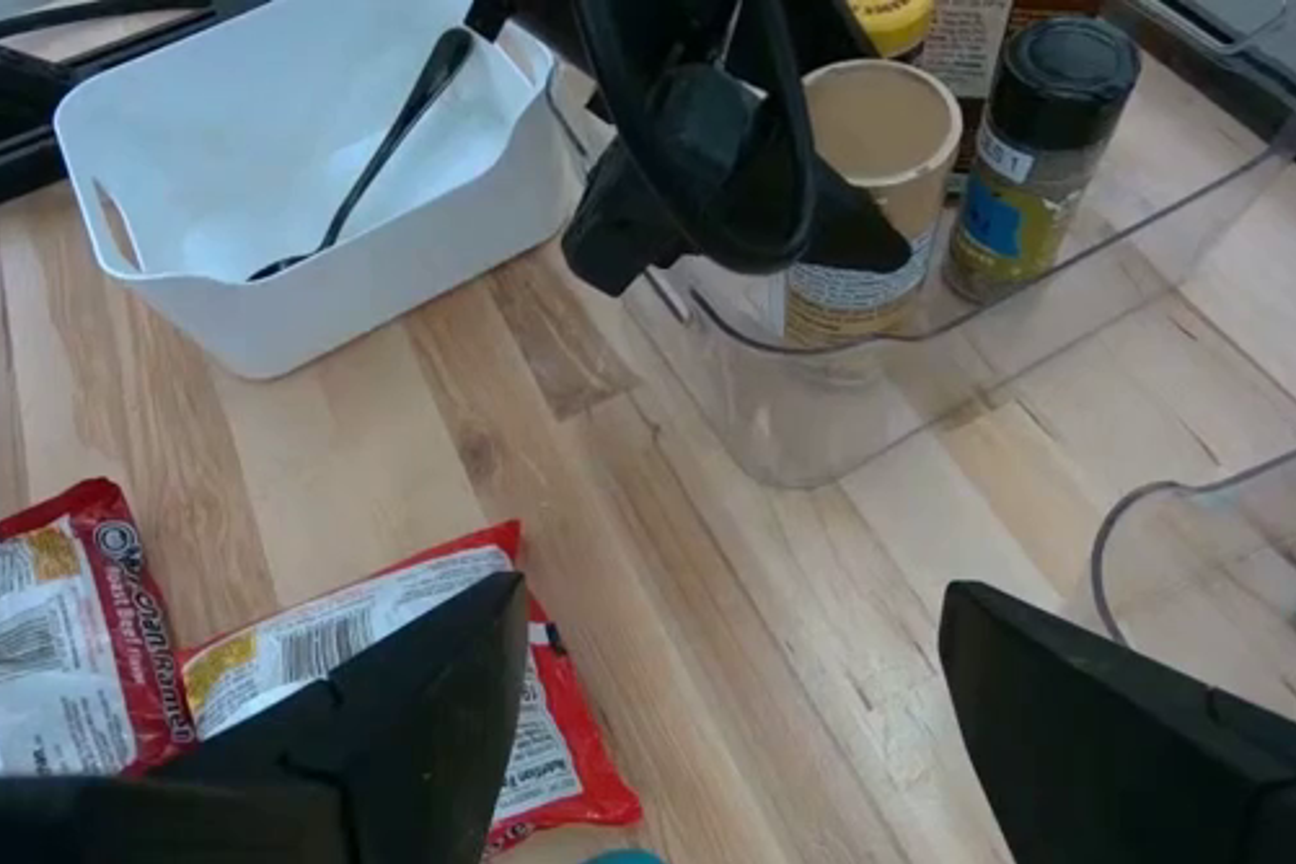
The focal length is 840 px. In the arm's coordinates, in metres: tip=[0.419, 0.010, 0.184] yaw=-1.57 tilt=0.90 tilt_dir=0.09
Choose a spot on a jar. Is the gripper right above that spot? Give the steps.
Jar: pixel (870, 179)
Spot straight below the gripper: (758, 823)
Error right in the picture ≈ 0.045 m
Error up in the picture ≈ 0.164 m
Picture right, in the arm's axes = (cos(yaw), sin(yaw)) = (cos(-1.57), sin(-1.57)) = (0.001, -1.000)
Picture up, in the arm's axes = (-sin(yaw), cos(yaw)) = (1.000, 0.001)
Move = error right × picture right + error up × picture up = 0.045 × (0.001, -1.000) + 0.164 × (1.000, 0.001) = (0.164, -0.045) m
Goal = tip + move = (0.419, 0.010) + (0.164, -0.045) = (0.583, -0.035) m
Length of the move = √(0.164² + (-0.045)²) = 0.170 m
Lined up (within 0.02 m)? 0.170 ≥ 0.02, so no
